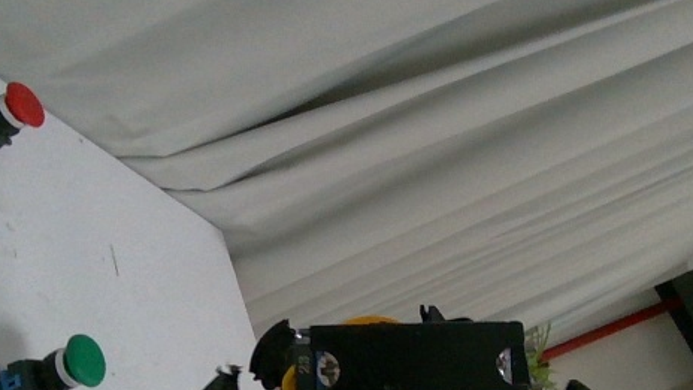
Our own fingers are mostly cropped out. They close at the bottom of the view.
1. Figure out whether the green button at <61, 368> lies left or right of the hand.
left
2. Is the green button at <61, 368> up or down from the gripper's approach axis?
down
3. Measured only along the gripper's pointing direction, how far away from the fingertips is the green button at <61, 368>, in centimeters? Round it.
23
